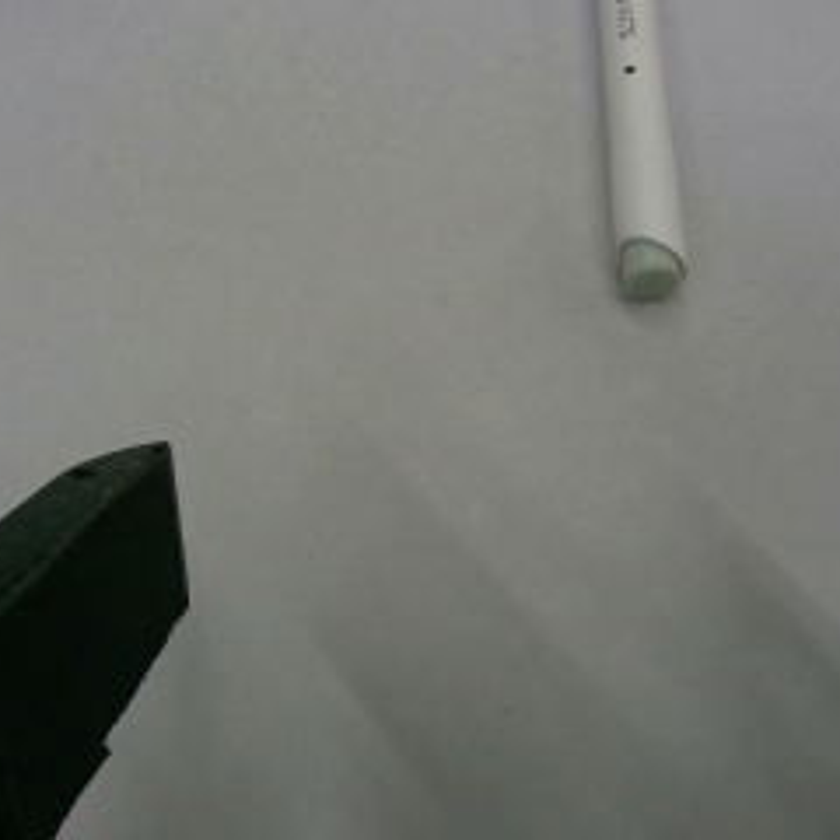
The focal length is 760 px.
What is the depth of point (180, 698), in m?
0.114
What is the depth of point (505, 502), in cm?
12.6
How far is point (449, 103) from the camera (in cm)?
16.6
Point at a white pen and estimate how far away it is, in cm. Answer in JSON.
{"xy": [638, 138], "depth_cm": 14.5}
